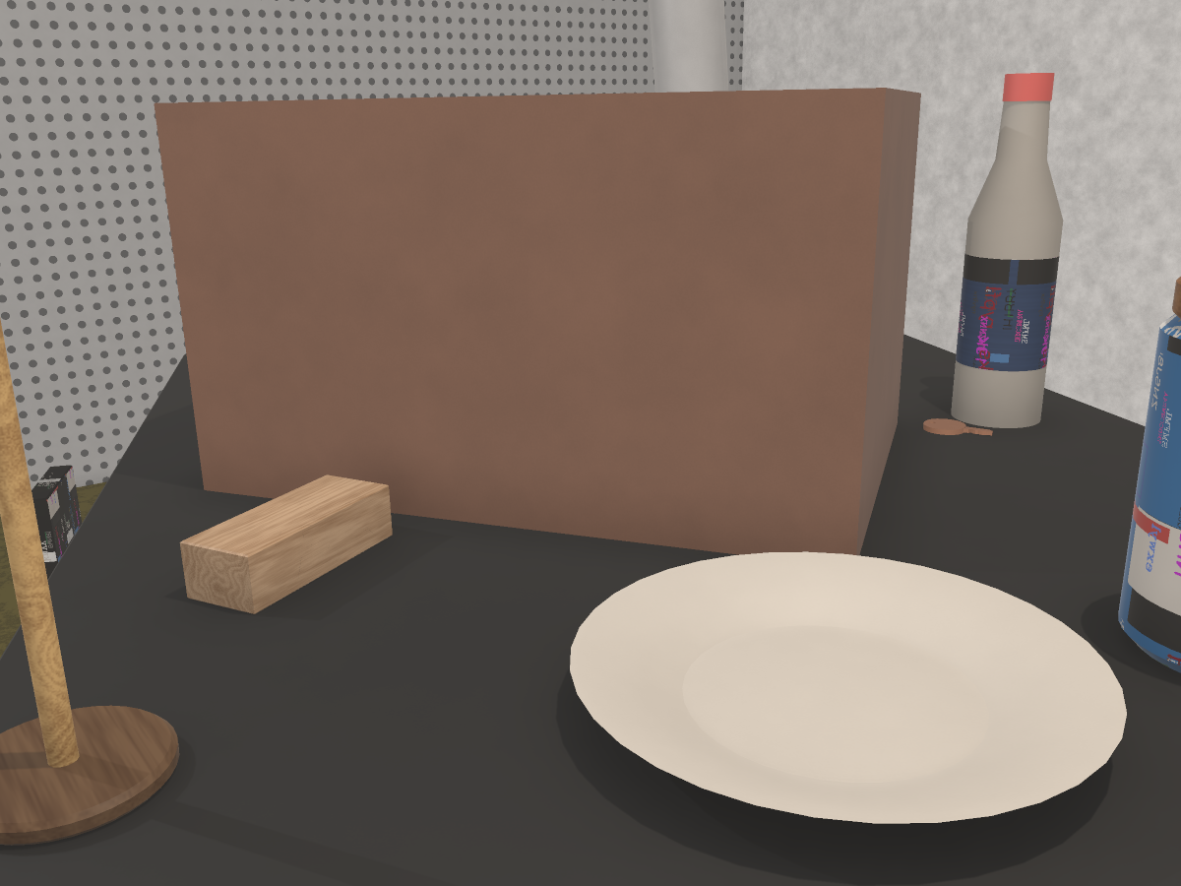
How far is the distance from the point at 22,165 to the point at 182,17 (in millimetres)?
672

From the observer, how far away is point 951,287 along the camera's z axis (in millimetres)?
3965

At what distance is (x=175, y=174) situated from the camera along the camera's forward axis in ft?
1.911

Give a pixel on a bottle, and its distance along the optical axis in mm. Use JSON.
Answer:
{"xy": [1010, 269], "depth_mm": 705}

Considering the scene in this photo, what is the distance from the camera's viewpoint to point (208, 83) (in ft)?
11.256

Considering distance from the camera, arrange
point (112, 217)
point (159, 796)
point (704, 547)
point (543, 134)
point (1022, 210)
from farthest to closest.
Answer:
point (112, 217), point (1022, 210), point (704, 547), point (543, 134), point (159, 796)

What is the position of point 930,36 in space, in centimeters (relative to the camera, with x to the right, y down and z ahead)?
(121.9, -145.6, 384.4)

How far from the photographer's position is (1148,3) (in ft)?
10.521

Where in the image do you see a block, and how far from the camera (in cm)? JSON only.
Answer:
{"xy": [285, 542], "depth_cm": 49.1}

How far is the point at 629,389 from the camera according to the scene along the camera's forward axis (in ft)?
1.736

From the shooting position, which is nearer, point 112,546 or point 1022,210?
point 112,546

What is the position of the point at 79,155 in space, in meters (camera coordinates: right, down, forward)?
(-1.560, -0.878, 3.270)

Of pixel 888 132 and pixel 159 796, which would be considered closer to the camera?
pixel 159 796

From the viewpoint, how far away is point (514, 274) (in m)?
0.532

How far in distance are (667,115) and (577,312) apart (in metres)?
0.103

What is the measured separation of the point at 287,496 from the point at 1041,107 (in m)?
0.526

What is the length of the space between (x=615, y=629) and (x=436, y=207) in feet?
0.781

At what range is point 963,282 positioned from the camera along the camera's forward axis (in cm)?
73.8

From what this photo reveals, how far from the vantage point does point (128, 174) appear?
11.028ft
